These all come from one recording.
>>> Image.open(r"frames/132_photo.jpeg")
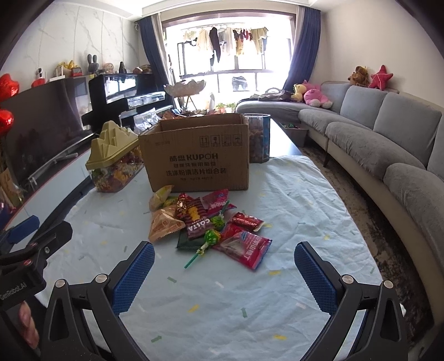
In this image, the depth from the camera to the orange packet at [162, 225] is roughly 0.267 metres.
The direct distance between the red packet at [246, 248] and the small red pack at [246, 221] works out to 0.054 metres.
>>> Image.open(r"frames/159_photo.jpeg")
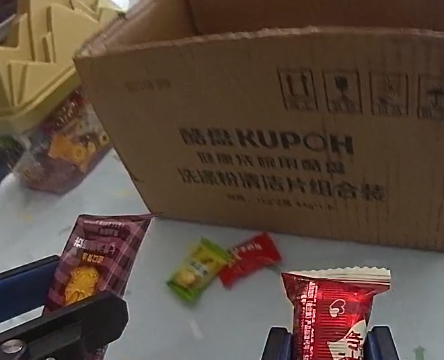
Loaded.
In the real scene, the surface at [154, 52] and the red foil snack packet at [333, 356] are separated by 0.170 metres, point to point.
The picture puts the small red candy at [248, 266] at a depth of 0.260 metres.
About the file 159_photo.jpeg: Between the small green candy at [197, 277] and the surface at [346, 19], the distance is 0.216 metres.
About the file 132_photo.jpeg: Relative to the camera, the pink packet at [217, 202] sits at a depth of 0.309 metres.
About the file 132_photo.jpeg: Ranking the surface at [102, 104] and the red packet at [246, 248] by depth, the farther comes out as the surface at [102, 104].
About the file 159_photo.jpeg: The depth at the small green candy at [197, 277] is 0.258 metres.
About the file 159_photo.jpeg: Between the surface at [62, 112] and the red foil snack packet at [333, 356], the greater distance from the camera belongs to the surface at [62, 112].
